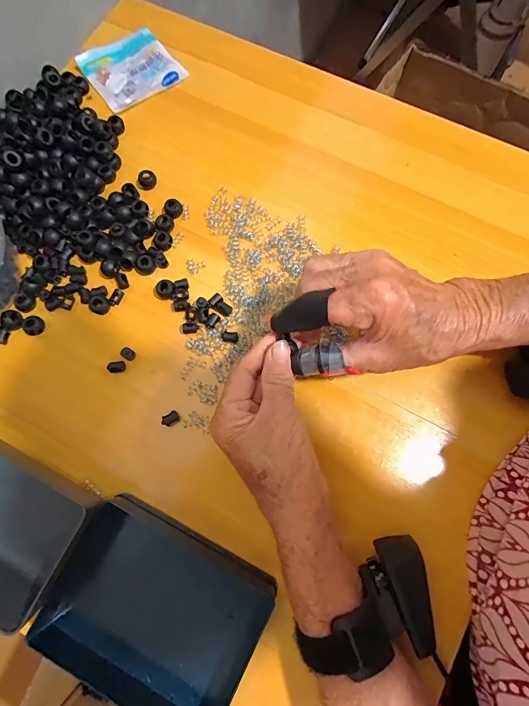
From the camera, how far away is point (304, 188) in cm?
37.7

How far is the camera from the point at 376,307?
0.217 m

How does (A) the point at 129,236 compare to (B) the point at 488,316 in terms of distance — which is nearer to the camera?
(B) the point at 488,316

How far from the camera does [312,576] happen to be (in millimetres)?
226

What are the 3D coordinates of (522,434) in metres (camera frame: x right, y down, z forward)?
(0.211, 0.066, 0.304)

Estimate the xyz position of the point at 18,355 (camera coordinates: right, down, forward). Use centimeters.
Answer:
(-22.7, 0.2, 34.2)

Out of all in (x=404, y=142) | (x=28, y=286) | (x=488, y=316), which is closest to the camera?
(x=488, y=316)

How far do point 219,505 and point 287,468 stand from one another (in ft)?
0.327

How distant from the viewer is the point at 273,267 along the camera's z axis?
0.352 meters

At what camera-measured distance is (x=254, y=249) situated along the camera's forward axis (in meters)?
0.358

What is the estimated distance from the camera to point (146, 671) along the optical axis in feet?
0.918

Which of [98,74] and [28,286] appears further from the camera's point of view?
[98,74]

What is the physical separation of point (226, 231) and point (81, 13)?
34.1cm

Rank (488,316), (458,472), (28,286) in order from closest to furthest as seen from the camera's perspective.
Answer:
1. (488,316)
2. (458,472)
3. (28,286)

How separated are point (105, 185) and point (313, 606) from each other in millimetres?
409

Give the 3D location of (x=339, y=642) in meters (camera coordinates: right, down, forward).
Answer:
(0.044, 0.171, 0.220)

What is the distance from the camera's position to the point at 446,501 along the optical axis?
0.301m

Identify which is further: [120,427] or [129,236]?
[129,236]

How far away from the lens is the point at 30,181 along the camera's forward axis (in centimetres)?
35.6

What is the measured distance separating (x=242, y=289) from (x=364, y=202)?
0.154 meters

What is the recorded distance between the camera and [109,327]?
0.346 meters

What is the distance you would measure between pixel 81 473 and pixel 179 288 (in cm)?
18.0

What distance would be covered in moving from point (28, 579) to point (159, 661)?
0.396 ft
